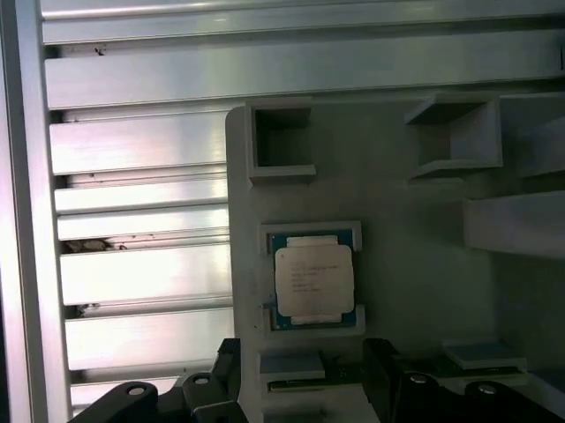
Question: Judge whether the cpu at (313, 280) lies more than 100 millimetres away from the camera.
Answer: yes

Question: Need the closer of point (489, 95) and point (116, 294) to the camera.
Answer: point (489, 95)

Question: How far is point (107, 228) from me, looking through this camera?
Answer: 212 millimetres

